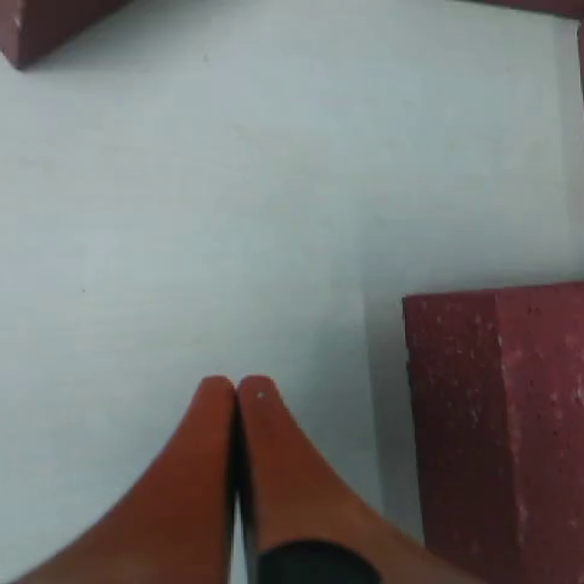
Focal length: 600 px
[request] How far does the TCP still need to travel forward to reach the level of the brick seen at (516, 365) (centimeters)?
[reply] Something like 6.9 cm.
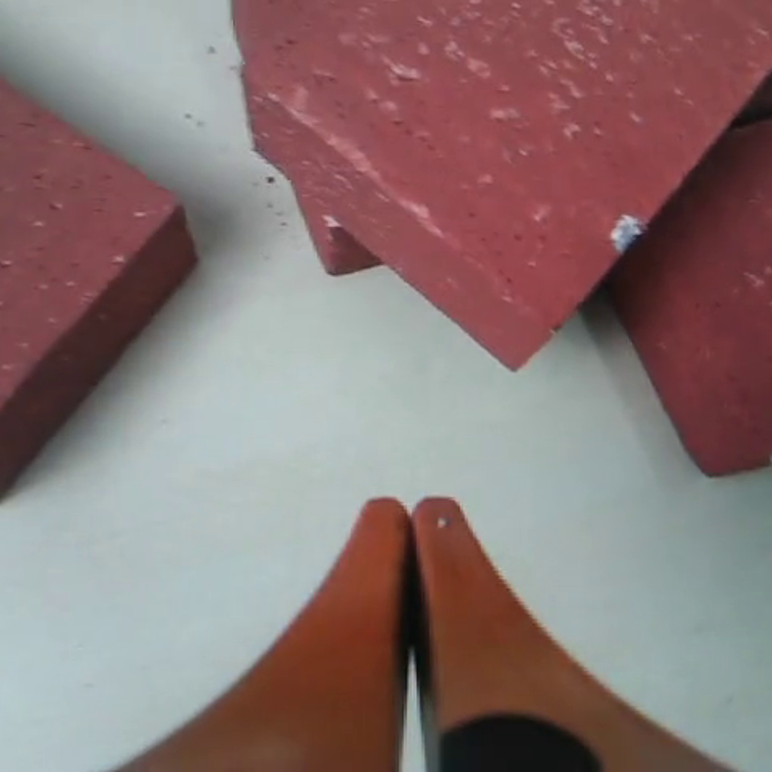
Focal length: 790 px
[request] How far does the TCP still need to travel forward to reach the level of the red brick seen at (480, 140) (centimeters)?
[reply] Something like 13.9 cm.
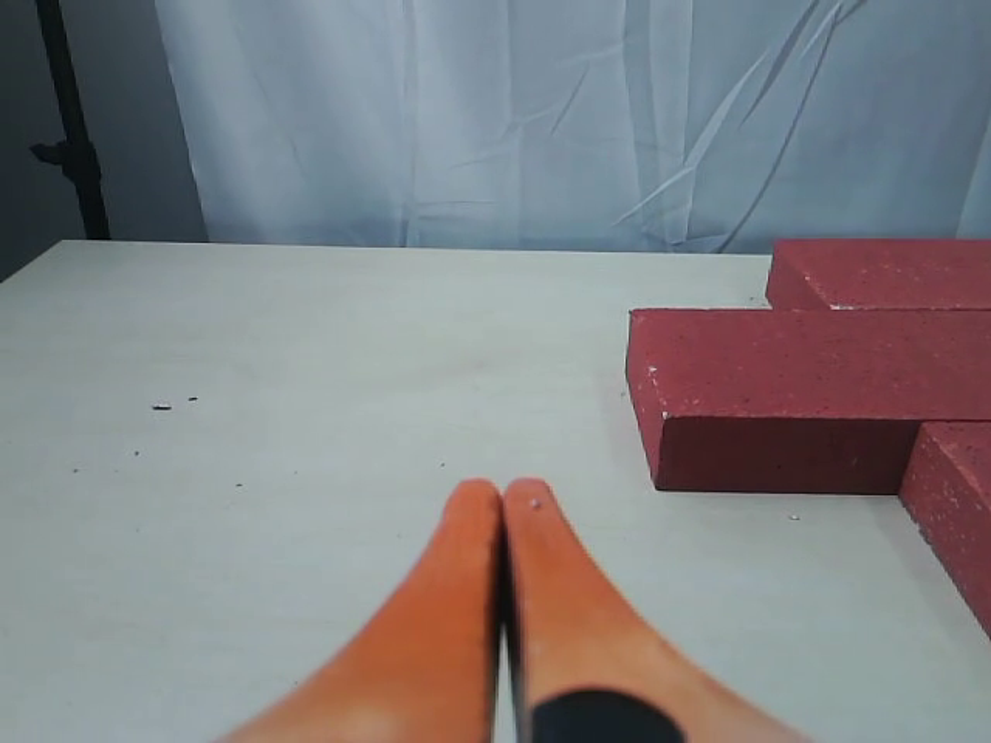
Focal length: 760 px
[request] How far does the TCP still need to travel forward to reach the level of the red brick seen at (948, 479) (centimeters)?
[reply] Something like 21.0 cm.
